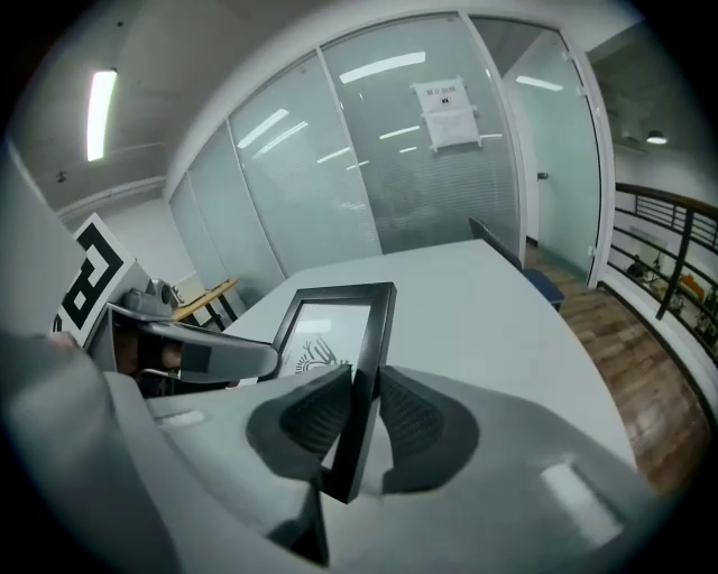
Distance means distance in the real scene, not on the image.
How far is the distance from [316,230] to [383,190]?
66.9cm

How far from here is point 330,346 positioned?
0.13 m

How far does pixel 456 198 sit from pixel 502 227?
16.52 inches

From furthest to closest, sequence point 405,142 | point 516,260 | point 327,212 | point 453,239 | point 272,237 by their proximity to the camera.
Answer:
point 272,237 → point 327,212 → point 453,239 → point 405,142 → point 516,260

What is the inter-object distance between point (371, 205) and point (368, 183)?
170mm

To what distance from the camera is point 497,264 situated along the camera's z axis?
1.439 ft

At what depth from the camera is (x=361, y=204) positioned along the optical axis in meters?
1.25

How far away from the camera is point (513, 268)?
15.40 inches

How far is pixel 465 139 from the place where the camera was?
82.2 centimetres

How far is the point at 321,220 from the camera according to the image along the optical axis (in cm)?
139.8

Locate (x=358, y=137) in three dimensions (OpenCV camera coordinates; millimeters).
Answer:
(-17, -1049, 1000)

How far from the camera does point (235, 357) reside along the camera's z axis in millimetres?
104

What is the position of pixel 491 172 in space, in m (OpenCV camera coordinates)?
(0.901, -0.765, 0.870)

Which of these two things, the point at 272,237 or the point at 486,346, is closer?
the point at 486,346

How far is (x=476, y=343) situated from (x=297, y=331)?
0.29m

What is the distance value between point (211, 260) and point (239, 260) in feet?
2.64

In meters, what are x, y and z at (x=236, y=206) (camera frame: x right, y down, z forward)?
(-1.407, -0.863, 1.572)

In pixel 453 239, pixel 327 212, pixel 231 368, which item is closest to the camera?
pixel 231 368

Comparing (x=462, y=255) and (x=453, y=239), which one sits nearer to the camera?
(x=462, y=255)

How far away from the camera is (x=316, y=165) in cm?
117.4

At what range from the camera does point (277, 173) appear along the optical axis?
1279 mm

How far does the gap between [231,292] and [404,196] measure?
281.9cm

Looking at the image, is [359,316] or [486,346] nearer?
[359,316]
